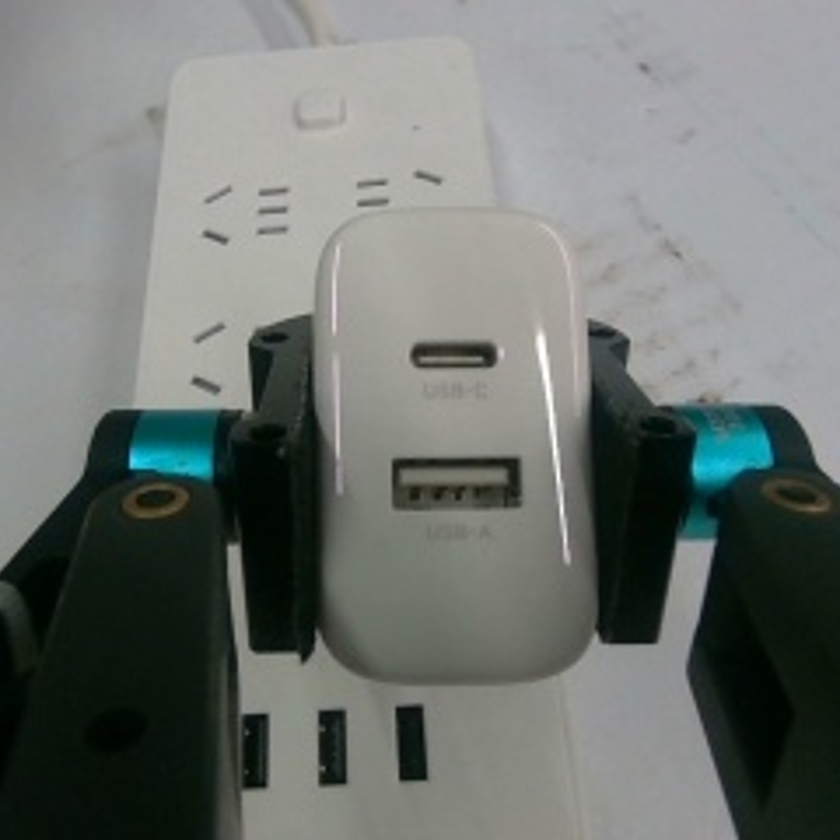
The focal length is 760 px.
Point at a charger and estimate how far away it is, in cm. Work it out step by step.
Position in the image: (453, 526)
Edges: (452, 211), (459, 684)
Span in the image = √((459 − 452)² + (684 − 211)²) = 473 px
Actual span ≈ 6.1 cm
Depth = focal length × actual span / span in the image = 760 × 6.1 / 473 = 9.8 cm
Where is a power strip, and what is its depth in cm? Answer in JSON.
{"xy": [330, 159], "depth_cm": 19.8}
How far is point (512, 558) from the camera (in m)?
0.093
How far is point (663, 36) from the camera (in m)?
0.254
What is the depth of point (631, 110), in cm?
24.0
